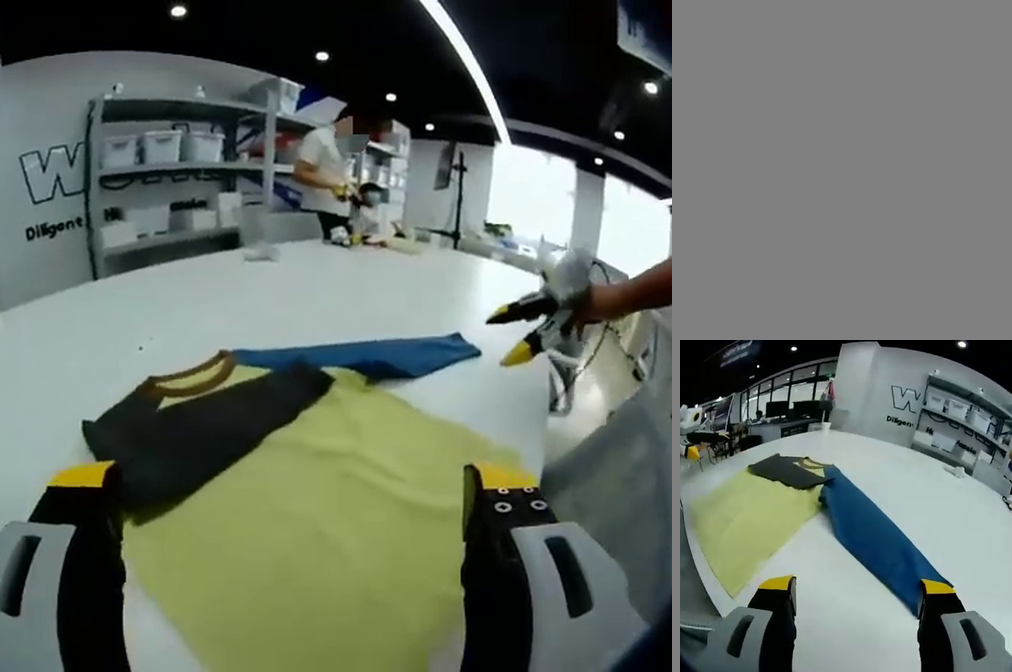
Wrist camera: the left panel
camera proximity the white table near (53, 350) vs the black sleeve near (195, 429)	the black sleeve
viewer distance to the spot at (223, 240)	281.8 centimeters
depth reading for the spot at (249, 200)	280.3 centimeters
